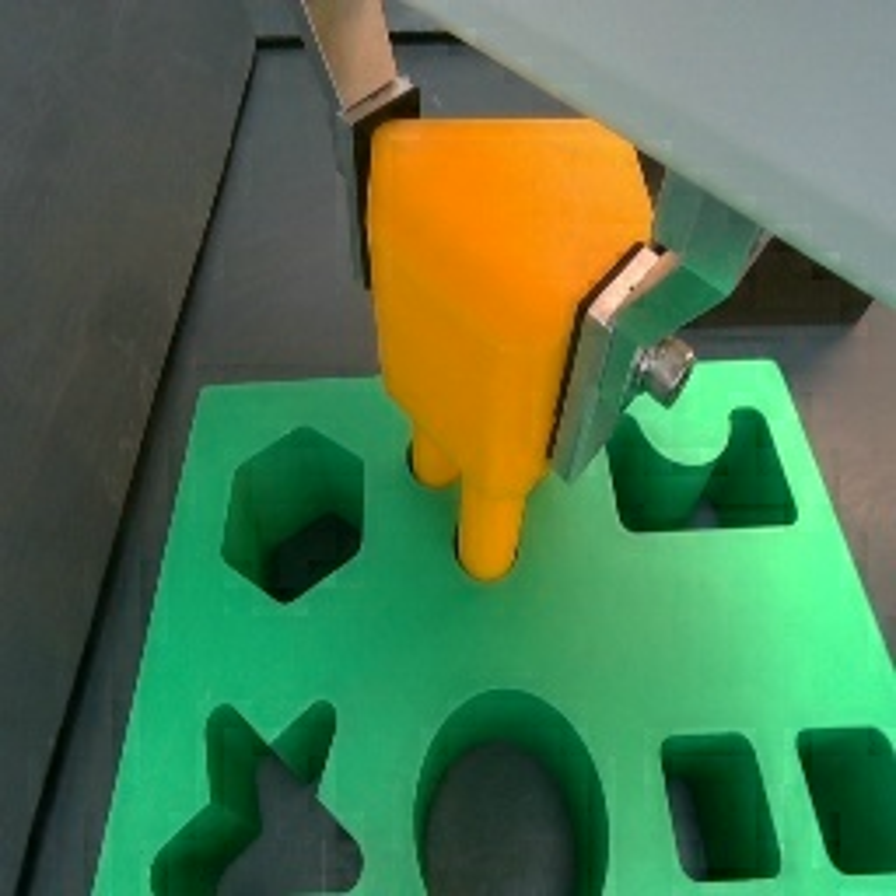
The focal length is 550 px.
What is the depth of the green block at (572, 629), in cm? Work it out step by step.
True span ≈ 22.3 cm
Opposite edges: (152, 629), (873, 629)
Apparent span = 873 - 152 = 721 px
Depth = focal length * true span / apparent span = 550 * 22.3 / 721 = 17.0 cm
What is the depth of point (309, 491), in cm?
22.6
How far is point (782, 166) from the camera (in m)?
0.061
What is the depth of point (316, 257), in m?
0.317
